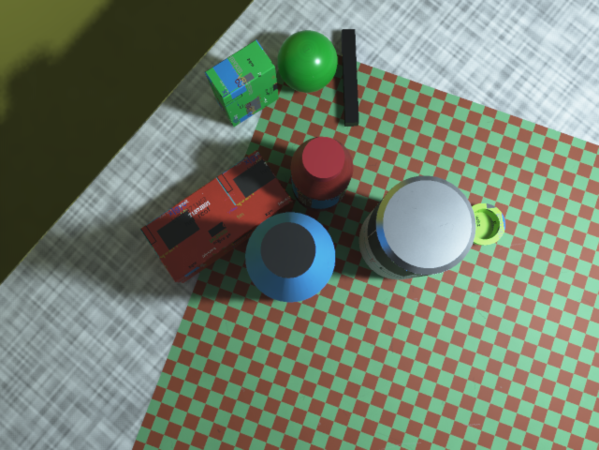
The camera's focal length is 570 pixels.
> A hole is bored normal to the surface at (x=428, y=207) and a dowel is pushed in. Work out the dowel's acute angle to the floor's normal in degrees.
0
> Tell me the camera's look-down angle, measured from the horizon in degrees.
83
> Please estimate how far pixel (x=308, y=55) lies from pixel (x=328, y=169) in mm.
116
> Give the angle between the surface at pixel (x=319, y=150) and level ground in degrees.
0
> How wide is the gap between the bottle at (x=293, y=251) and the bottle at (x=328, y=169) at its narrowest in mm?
23
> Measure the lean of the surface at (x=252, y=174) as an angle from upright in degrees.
90
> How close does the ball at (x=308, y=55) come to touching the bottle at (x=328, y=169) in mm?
53
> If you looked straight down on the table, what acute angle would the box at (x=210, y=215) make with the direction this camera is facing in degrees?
57
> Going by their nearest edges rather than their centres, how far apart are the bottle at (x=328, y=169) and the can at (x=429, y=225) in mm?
27
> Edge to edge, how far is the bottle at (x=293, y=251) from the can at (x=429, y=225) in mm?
30
